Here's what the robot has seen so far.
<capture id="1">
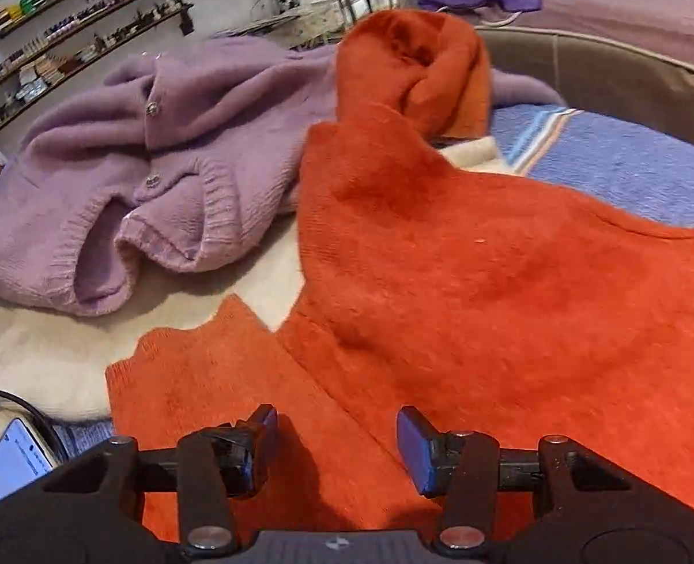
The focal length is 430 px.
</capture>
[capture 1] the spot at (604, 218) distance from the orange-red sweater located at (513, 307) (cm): 8.5
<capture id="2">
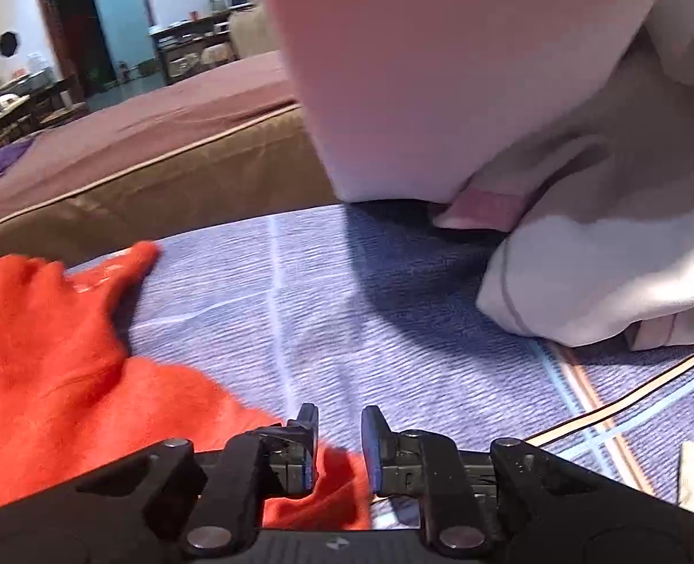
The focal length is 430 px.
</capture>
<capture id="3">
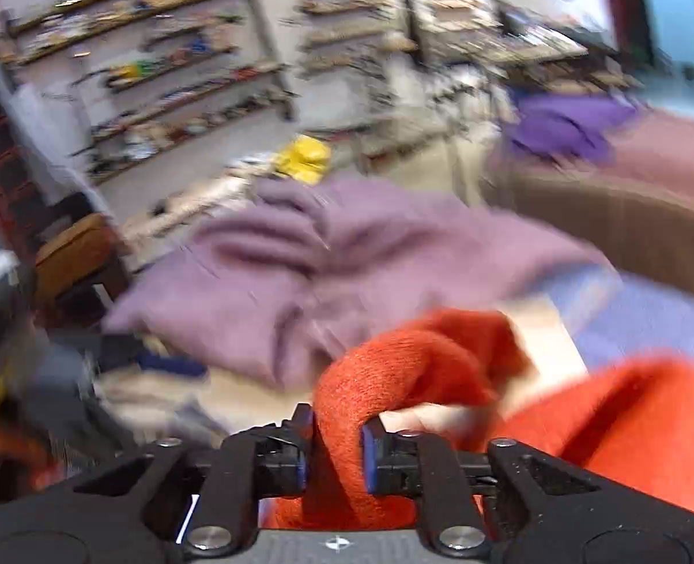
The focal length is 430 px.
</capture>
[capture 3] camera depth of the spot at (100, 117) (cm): 205.5
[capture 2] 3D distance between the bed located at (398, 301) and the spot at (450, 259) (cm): 4.8
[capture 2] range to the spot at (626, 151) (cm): 21.5
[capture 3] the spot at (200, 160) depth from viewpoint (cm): 256.8
